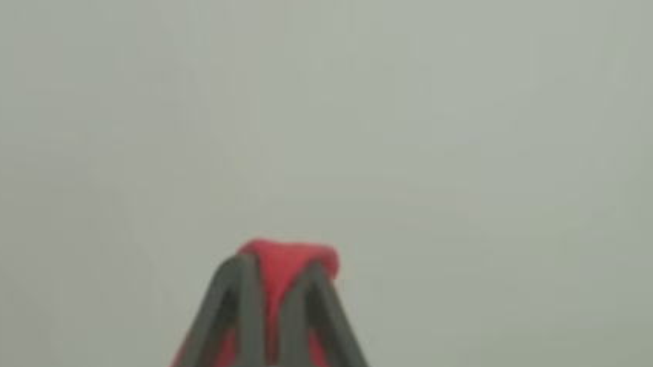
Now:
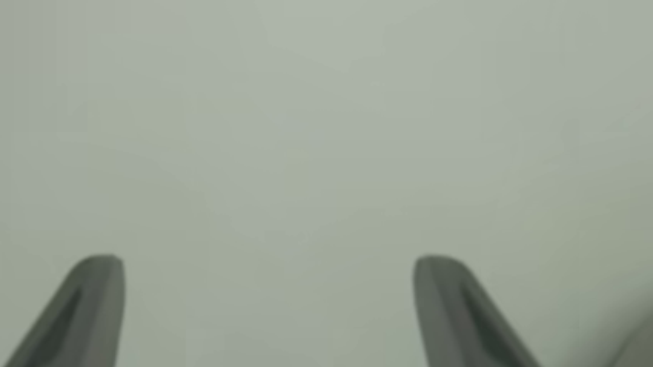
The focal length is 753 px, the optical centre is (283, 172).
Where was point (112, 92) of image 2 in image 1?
[269, 173]
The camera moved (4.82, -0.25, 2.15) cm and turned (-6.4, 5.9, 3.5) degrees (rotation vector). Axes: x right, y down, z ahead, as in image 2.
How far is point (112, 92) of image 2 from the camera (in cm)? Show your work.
Same point in image 1: (269, 173)
Lens distortion: small
Without the rotation = (269, 173) rotated by (6.4, -5.9, -3.5) degrees = (188, 91)
Shift in x = 188 - 112 = 76 px
Pixels from centre = 188 - 283 = -95 px
Depth = (focal length * move right - pixels from centre * move ahead) / shift = (753 * 4.82 - (-95) * 2.15) / 76 = (3629.46 - (-204.25)) / 76 = 3833.71 / 76 = 50.4 cm
